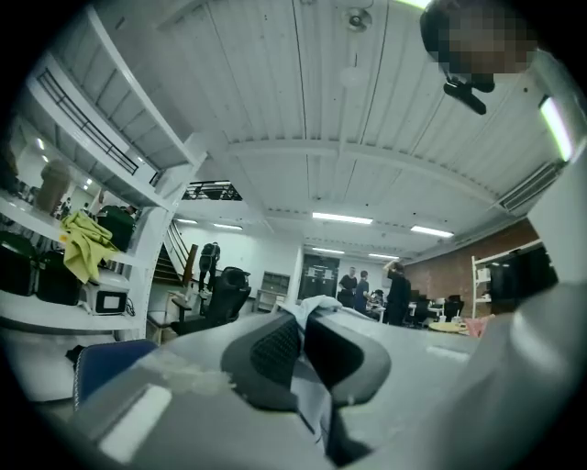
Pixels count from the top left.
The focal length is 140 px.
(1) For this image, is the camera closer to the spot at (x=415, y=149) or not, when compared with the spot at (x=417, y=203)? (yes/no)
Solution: yes
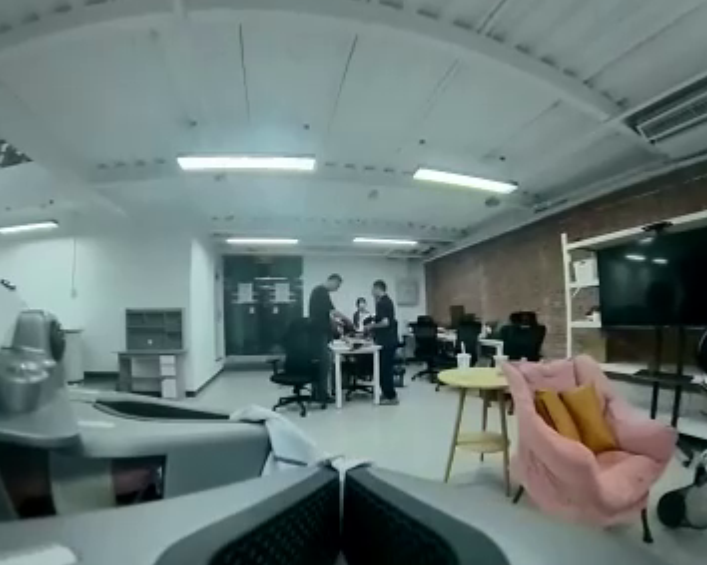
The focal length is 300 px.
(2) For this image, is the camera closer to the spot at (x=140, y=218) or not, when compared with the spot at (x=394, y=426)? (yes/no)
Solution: no
